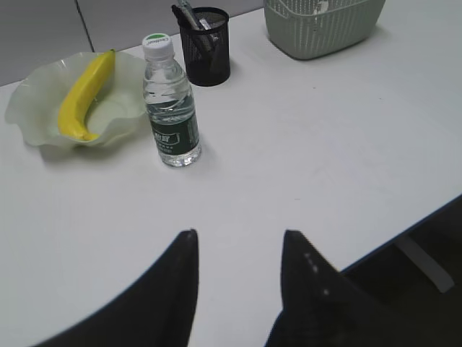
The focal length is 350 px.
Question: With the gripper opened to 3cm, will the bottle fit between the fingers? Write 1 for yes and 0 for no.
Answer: 0

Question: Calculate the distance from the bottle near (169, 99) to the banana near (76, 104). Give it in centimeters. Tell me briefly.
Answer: Approximately 20.0cm.

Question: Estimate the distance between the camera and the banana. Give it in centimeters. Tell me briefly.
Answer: Maybe 52.8cm.

